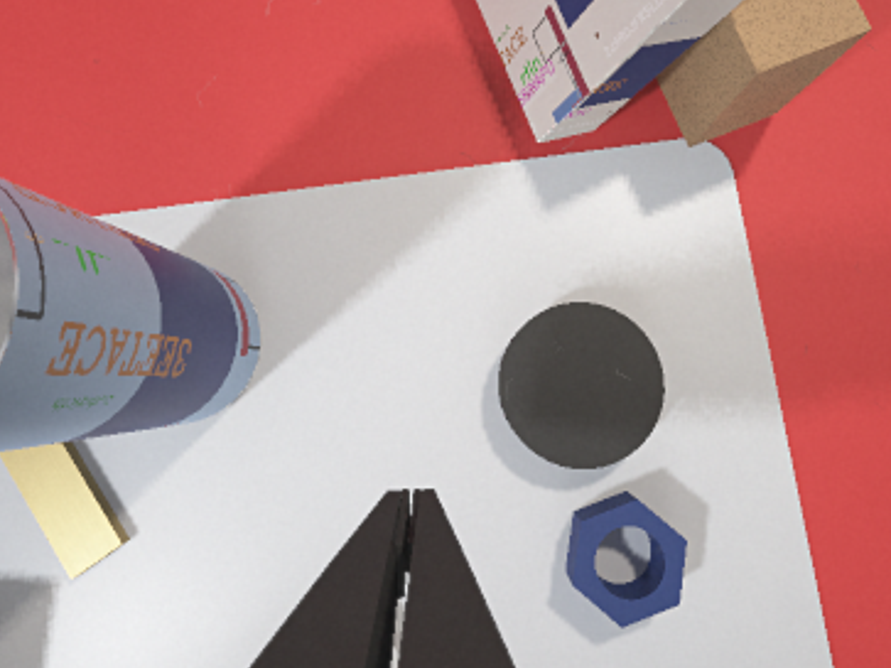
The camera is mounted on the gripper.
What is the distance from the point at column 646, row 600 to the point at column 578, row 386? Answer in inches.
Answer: 2.6 inches
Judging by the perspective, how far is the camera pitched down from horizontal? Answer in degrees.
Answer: 86°
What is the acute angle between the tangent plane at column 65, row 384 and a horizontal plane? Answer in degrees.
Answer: 90°
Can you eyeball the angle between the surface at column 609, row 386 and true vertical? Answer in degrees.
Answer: 90°
